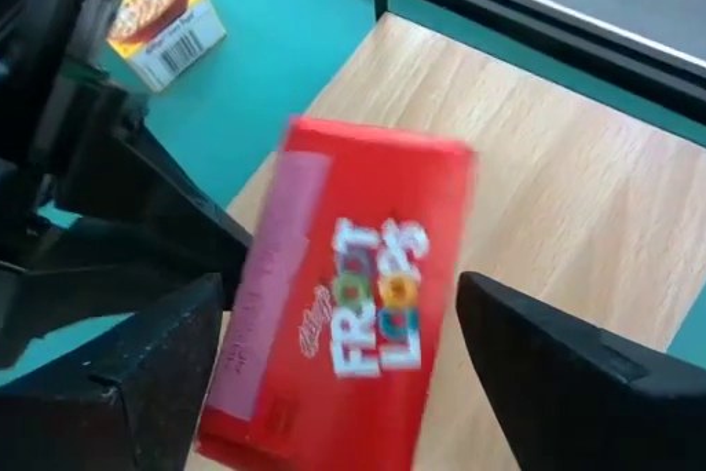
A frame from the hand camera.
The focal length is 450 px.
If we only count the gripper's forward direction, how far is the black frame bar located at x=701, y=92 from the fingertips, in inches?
Still 5.9 inches.
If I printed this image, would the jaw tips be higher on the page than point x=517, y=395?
Yes.
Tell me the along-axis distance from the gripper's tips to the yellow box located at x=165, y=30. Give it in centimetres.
Close to 22.4 centimetres.
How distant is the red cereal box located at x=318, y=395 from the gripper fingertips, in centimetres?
Distance is 3.0 centimetres.
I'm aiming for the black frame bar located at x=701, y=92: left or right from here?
For the black frame bar located at x=701, y=92, it's right.
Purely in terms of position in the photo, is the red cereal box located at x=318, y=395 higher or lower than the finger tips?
In the photo, the red cereal box located at x=318, y=395 appears lower than the finger tips.
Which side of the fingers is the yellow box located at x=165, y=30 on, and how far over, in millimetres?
106 millimetres left or so.
